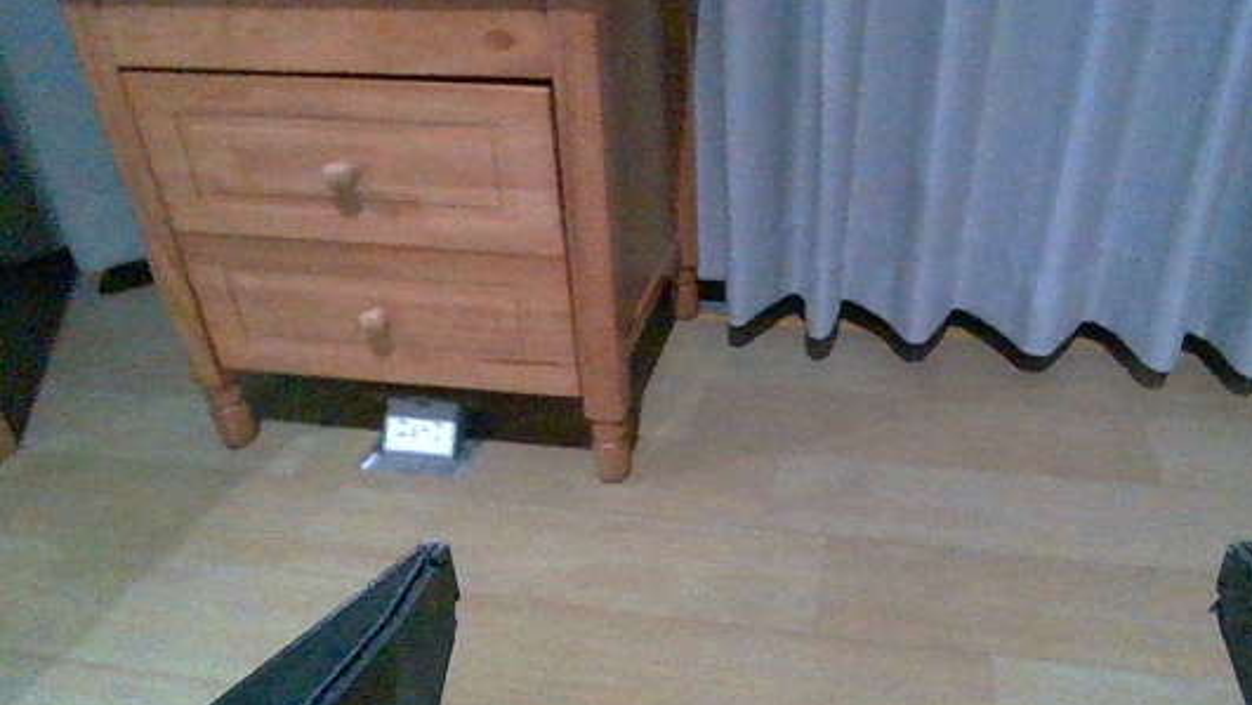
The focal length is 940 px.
Query: If the nightstand at x=402, y=145 were nudged toward the picture's centre line, which way would it travel, left or right?
Result: right
Query: If the nightstand at x=402, y=145 must leave the photo by the nearest side, which way does it travel, right or left?
Result: left
